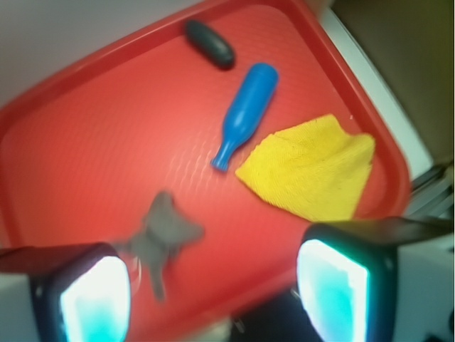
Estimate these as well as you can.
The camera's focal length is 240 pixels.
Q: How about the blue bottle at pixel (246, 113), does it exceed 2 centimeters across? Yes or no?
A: Yes
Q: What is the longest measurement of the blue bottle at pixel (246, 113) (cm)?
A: Best guess, 11.8 centimeters.
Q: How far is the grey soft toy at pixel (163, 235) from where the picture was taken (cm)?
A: Its depth is about 21.4 centimeters.
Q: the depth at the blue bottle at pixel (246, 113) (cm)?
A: Roughly 22.8 centimeters from the viewpoint.
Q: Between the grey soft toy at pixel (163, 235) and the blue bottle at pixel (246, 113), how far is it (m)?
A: Best guess: 0.139 meters.
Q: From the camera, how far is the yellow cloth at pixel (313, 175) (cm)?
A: About 20.7 centimeters.
